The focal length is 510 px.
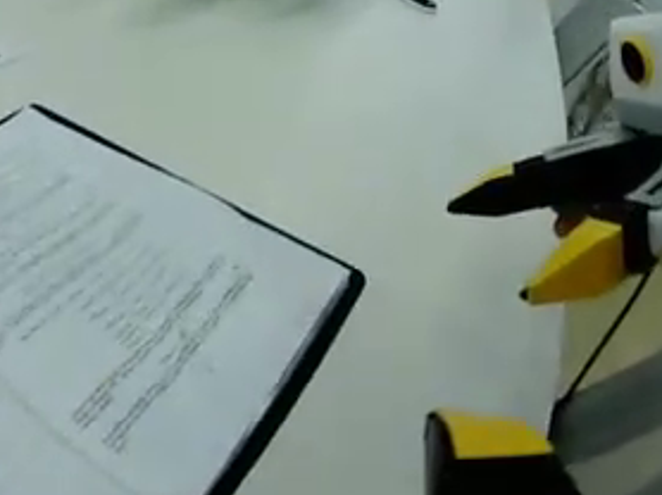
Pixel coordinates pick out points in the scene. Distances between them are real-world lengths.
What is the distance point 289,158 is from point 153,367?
0.225 metres

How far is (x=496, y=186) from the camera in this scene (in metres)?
0.293

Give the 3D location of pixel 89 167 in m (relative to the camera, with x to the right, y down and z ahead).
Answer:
(-0.173, -0.056, 0.328)

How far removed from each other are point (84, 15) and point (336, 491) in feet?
1.970

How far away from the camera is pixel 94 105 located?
396 mm

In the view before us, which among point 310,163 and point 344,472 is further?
point 310,163

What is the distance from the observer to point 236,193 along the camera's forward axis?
14.23 inches

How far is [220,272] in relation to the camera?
29.4 centimetres

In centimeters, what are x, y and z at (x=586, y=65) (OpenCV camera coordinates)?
(45.4, -28.5, 73.8)

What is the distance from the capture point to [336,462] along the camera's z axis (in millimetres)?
243

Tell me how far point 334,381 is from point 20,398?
16.7 centimetres

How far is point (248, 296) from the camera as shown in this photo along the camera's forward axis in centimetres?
28.9

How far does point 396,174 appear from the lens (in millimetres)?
434

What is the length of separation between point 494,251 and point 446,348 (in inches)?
4.58

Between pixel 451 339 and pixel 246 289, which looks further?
pixel 451 339

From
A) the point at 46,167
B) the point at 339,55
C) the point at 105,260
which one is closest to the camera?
the point at 105,260

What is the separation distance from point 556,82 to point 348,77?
0.432 metres

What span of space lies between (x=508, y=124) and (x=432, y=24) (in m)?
0.316

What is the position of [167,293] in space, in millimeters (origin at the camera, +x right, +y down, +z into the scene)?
(-91, 27, 273)

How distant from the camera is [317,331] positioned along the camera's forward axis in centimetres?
29.6

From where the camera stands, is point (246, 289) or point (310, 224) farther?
point (310, 224)

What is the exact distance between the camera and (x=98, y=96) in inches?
16.00

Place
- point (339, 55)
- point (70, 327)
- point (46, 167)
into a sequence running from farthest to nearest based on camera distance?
point (339, 55), point (46, 167), point (70, 327)
